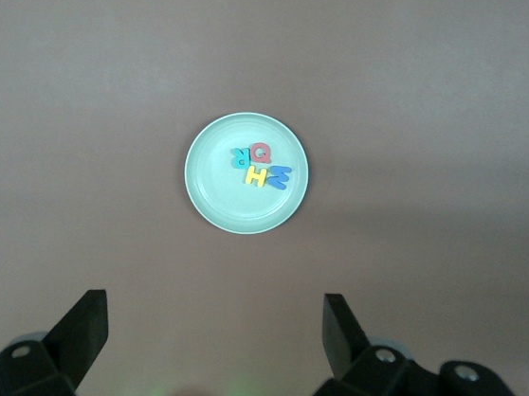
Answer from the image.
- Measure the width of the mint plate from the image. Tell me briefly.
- Approximately 200 millimeters.
